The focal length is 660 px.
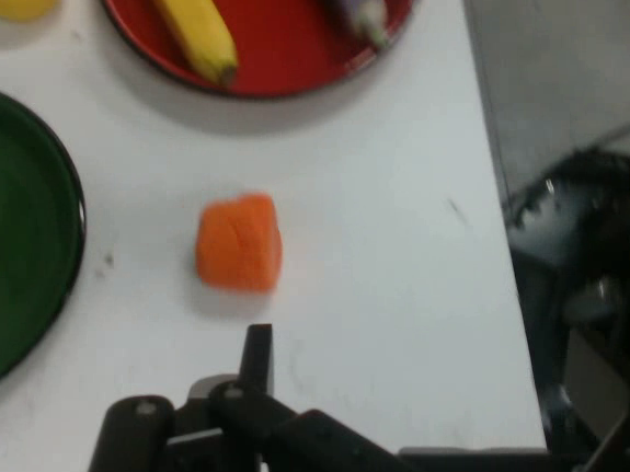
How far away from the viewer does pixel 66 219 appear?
0.427m

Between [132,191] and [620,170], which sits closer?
[132,191]

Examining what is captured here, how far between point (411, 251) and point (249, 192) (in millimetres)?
118

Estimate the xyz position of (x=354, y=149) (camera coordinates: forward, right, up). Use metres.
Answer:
(0.467, 0.028, 0.061)

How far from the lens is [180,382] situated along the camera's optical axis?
0.424m

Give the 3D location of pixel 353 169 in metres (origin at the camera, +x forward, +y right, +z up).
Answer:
(0.463, 0.027, 0.047)

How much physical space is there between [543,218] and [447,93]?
42.5 centimetres

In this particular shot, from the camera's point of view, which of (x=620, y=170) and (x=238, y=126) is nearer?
(x=238, y=126)

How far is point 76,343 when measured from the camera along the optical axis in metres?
0.430

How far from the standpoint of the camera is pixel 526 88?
107.5 cm

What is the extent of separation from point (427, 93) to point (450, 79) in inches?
0.80

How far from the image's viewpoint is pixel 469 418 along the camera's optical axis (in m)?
0.423

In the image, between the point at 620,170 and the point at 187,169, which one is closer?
the point at 187,169

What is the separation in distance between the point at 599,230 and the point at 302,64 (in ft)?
1.704

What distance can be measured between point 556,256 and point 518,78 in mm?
375

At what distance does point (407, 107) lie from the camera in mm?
475

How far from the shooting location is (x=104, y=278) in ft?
1.448

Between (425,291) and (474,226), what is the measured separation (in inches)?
2.27

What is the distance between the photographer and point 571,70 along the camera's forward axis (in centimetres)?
108.9

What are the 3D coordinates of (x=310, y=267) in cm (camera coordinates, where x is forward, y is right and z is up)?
(44.5, -0.3, -2.1)

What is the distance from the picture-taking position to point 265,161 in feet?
1.521
